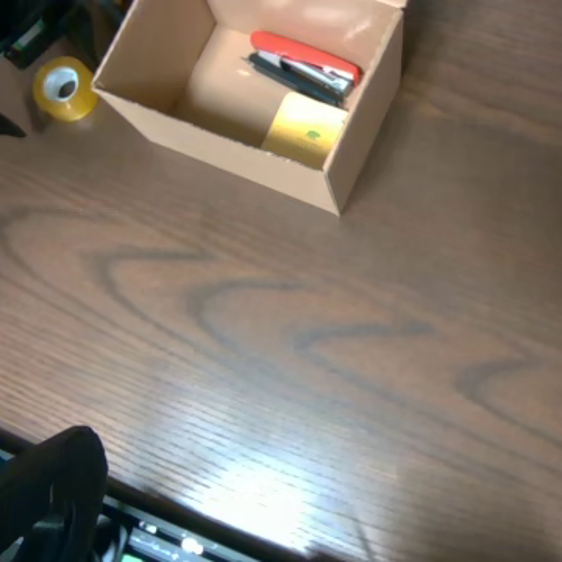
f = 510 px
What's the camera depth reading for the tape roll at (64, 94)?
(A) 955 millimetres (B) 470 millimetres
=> B
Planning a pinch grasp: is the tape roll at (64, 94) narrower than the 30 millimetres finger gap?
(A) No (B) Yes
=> A
